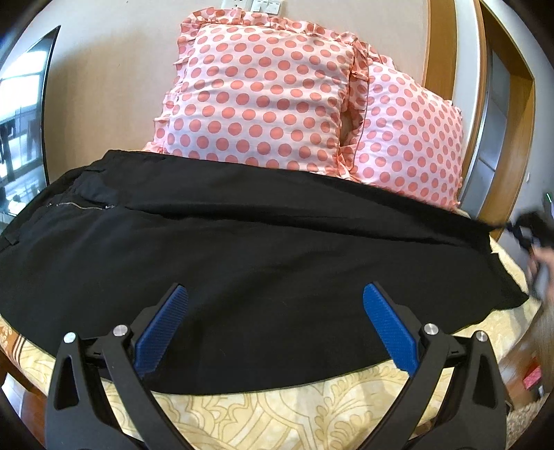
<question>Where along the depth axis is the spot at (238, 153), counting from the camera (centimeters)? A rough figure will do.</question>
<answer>~43 centimeters</answer>
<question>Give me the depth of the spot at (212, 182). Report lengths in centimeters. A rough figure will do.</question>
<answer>~30 centimeters</answer>
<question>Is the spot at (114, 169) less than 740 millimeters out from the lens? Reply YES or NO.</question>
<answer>YES</answer>
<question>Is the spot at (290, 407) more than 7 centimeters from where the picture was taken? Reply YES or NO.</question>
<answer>YES</answer>
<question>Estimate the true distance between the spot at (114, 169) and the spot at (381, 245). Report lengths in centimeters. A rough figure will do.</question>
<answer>~46 centimeters</answer>
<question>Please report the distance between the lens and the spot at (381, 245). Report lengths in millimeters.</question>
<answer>~260 millimeters</answer>
